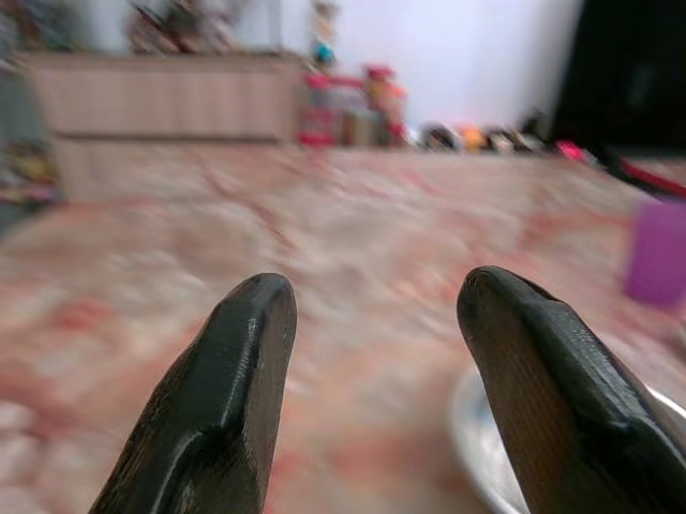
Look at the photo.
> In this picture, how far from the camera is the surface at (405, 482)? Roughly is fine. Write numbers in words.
Twenty-three centimetres
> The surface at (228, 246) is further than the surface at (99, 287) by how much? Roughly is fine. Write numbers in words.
Eight centimetres
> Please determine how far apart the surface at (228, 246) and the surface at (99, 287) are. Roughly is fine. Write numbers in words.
Thirteen centimetres
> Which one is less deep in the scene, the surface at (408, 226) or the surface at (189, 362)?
The surface at (189, 362)
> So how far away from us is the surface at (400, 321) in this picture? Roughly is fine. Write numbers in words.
Thirty-six centimetres
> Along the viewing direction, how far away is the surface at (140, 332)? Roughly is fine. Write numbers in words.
Thirty-three centimetres
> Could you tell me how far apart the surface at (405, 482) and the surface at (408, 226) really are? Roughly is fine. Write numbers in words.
Thirty-six centimetres
